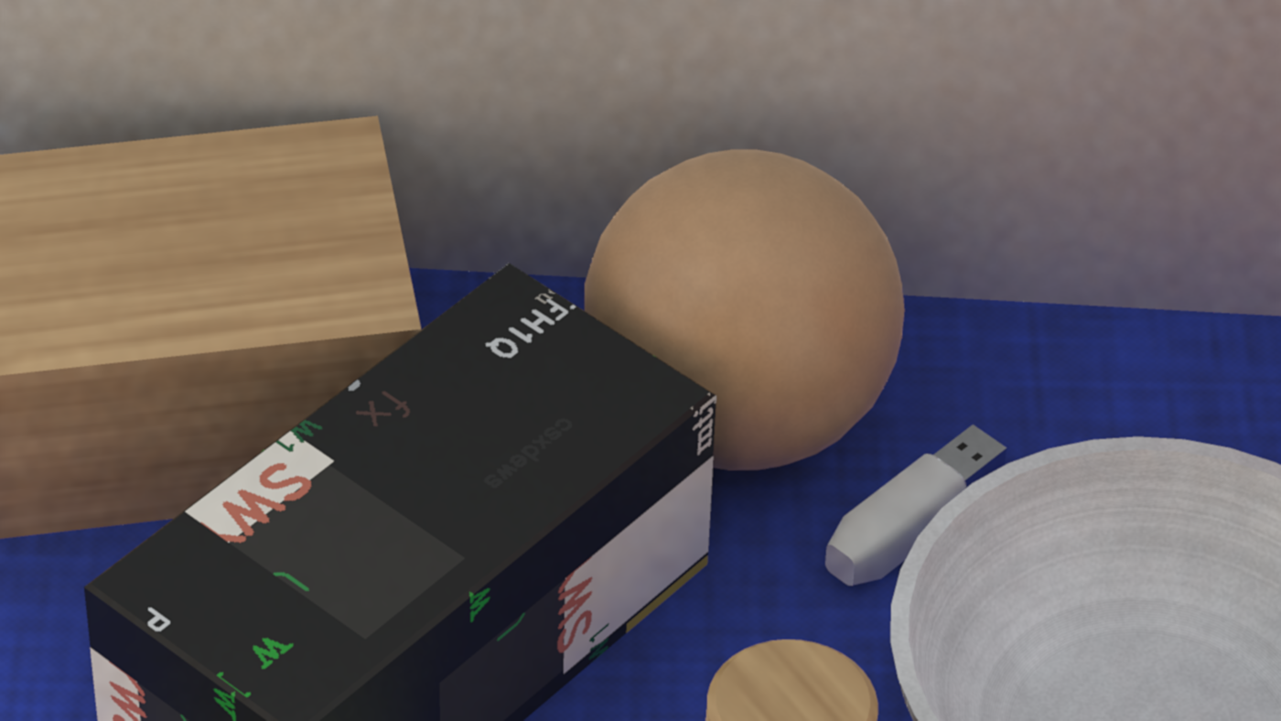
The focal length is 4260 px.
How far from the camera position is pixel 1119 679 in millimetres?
729

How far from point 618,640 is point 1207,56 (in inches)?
5.77

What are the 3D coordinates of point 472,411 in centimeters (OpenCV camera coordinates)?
(-2.8, 0.9, 71.4)

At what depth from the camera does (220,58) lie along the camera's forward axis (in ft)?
2.51

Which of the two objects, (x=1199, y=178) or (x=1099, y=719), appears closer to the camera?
(x=1099, y=719)

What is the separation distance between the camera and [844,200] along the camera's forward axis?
74.3 centimetres

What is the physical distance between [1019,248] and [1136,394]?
0.04 metres

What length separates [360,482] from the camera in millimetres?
702

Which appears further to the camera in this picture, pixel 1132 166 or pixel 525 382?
pixel 1132 166

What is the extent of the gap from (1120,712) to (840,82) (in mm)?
125

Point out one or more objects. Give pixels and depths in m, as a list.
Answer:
- ball (756, 297): 0.726 m

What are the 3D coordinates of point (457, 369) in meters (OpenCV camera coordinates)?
(-0.031, 0.001, 0.721)

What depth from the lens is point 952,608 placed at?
72.2cm

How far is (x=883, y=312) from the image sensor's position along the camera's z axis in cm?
74.0

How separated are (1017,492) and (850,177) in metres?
0.08

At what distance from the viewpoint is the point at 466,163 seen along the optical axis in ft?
2.56

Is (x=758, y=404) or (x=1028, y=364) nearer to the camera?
(x=758, y=404)

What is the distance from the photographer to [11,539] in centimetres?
75.1
